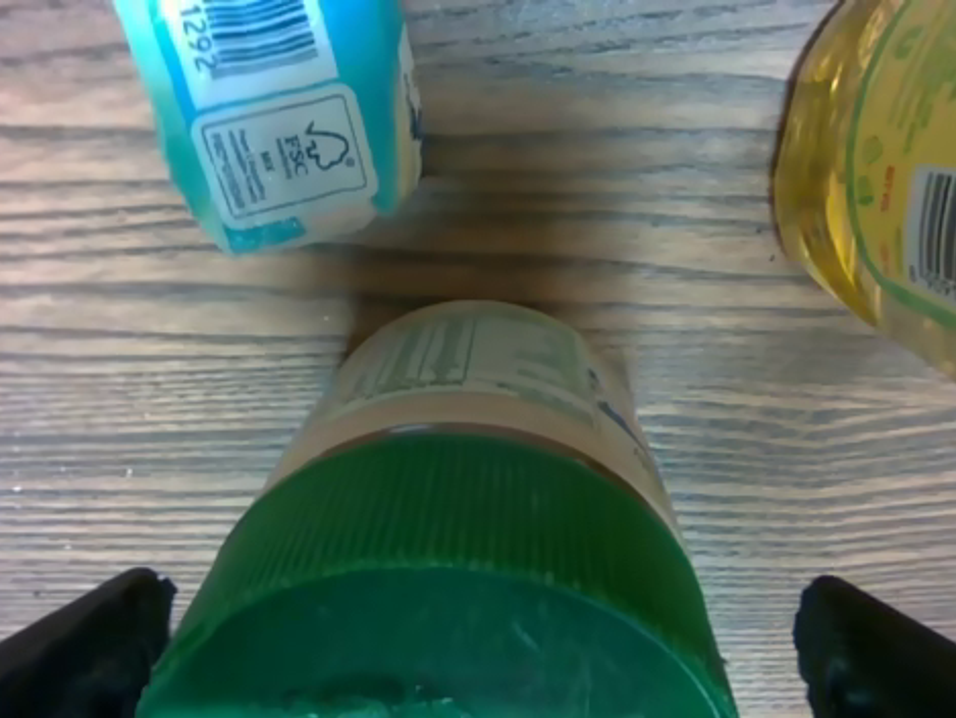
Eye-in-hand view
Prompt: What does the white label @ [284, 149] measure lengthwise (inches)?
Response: ~0.7 inches

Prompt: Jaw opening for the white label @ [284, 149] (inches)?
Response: ~0.5 inches

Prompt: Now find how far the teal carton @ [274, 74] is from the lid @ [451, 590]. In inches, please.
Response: ~2.3 inches

